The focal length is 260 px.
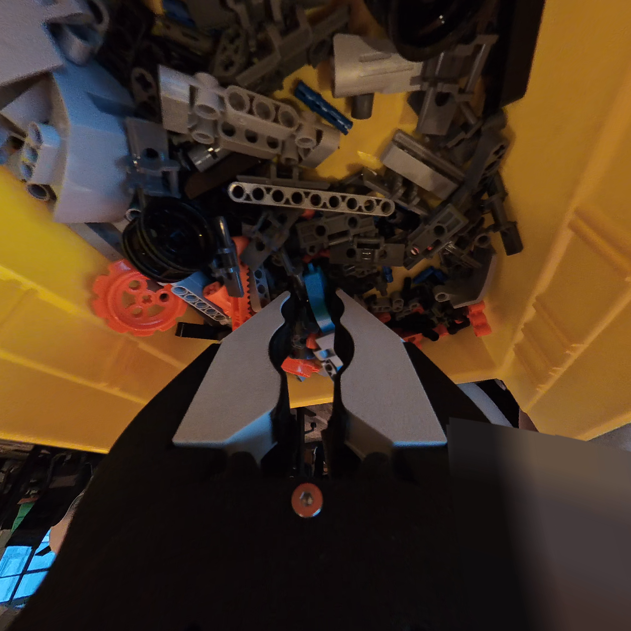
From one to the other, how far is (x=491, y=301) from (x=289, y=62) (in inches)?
6.25

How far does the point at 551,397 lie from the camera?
13.8 cm

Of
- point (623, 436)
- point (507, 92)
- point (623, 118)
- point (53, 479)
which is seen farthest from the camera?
point (53, 479)

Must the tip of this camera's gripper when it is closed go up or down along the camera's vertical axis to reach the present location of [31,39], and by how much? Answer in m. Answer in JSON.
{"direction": "up", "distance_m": 0.058}

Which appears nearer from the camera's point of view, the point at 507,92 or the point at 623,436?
the point at 507,92

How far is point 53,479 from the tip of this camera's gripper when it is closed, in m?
3.505

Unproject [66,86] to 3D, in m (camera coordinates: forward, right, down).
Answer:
(0.076, -0.072, -0.066)

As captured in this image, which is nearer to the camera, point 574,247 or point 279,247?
point 574,247

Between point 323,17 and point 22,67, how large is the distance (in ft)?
0.281

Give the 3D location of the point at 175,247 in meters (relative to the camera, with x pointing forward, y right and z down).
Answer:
(0.108, -0.058, -0.028)

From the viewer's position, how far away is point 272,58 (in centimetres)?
7.5

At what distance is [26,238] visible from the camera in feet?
0.345

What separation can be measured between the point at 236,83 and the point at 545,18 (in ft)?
0.285

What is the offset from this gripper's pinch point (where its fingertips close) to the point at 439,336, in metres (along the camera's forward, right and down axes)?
(0.052, 0.096, 0.031)

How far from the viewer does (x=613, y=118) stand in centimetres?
6.4

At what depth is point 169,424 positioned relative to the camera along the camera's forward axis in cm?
6.8

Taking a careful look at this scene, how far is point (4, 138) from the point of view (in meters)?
0.090

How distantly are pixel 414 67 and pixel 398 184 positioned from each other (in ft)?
0.119

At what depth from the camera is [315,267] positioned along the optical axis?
5.52 inches

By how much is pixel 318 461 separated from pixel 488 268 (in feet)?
13.175

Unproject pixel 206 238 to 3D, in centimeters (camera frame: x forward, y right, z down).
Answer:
(11.5, -4.8, -3.3)

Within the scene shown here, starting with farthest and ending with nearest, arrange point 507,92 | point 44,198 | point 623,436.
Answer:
point 623,436 > point 44,198 > point 507,92

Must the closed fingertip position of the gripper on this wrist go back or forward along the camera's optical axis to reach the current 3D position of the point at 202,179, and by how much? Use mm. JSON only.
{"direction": "back", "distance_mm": 48}

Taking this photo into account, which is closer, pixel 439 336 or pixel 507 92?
pixel 507 92

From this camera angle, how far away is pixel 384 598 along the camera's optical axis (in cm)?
3.9

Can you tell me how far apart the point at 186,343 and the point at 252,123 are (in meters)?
0.135

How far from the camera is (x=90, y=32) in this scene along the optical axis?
76 millimetres
